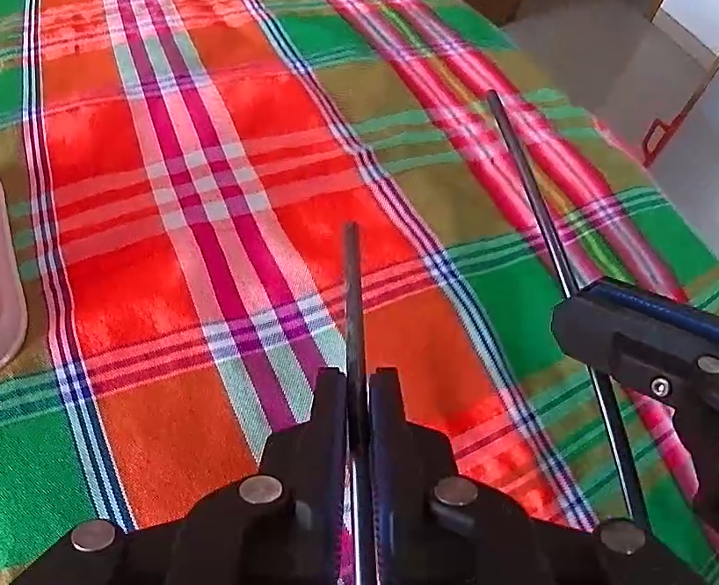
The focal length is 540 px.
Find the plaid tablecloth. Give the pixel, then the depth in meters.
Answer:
(192, 157), 0.215 meters

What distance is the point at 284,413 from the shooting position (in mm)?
168

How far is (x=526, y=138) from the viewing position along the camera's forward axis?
26.0 centimetres

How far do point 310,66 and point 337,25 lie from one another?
4.9 cm

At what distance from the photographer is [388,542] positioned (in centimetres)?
7.7

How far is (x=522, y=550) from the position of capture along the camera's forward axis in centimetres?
7.0

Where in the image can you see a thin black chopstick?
(352, 297)

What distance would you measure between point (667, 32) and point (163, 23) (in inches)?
109.10

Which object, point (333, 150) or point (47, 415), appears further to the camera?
point (333, 150)

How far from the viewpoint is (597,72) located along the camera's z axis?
5.727ft

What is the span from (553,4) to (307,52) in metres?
2.232

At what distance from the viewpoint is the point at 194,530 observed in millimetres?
72

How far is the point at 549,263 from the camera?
8.73 inches

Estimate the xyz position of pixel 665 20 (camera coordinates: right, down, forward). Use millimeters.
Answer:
(1557, -1333, 2150)

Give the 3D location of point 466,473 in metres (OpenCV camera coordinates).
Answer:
(0.035, 0.060, 0.168)

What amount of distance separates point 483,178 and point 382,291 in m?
0.083

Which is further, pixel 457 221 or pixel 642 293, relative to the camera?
pixel 457 221

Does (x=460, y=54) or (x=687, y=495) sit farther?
(x=460, y=54)

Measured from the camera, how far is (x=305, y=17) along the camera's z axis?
0.291m
